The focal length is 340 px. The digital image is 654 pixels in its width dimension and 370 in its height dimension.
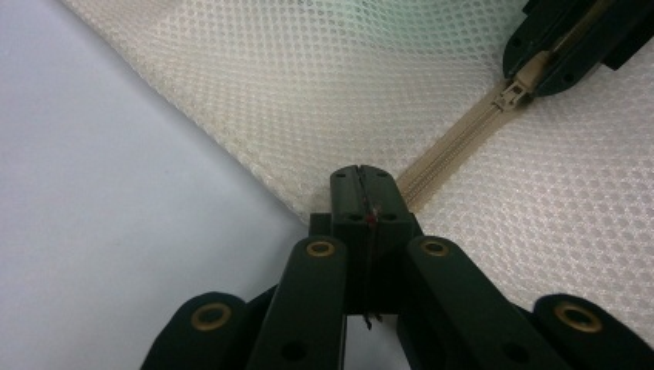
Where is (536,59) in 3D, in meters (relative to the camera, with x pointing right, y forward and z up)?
(0.083, 0.132, 0.050)

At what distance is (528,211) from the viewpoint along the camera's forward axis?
0.332 ft

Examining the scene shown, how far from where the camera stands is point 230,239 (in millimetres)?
115

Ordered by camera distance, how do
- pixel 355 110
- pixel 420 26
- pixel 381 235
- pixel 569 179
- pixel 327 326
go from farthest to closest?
1. pixel 420 26
2. pixel 355 110
3. pixel 569 179
4. pixel 381 235
5. pixel 327 326

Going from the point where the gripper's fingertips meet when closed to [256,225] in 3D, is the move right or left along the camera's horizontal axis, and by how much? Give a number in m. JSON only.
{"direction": "left", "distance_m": 0.034}

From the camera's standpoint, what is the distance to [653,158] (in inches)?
4.08

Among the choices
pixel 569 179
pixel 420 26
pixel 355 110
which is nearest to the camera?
pixel 569 179

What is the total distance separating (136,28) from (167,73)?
34 millimetres

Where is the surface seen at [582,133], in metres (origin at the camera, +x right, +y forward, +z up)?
(0.091, 0.118, 0.018)

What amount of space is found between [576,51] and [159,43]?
17.4 cm

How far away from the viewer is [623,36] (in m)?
0.12

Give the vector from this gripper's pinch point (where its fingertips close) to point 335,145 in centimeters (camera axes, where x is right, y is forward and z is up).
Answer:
(-0.7, 0.5, 2.1)

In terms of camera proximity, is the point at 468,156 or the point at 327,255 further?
the point at 468,156

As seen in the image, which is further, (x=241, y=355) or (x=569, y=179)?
(x=569, y=179)

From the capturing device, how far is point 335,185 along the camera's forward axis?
0.299ft

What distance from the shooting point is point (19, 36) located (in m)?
0.17

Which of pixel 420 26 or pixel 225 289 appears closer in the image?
pixel 225 289

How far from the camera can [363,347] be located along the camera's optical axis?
0.276 ft

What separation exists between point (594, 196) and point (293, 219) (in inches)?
3.67

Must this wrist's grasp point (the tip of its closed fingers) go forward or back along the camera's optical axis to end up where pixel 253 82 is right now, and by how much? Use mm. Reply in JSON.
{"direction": "forward", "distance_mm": 27}

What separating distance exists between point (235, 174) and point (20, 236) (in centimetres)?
7.7

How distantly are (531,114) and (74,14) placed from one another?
0.739ft

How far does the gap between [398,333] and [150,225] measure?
0.09m

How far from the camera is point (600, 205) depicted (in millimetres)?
101

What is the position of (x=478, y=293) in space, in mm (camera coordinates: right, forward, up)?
(27, 58, -19)

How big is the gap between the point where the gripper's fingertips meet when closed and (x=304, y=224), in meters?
0.02

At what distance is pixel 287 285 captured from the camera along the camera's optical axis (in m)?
0.06
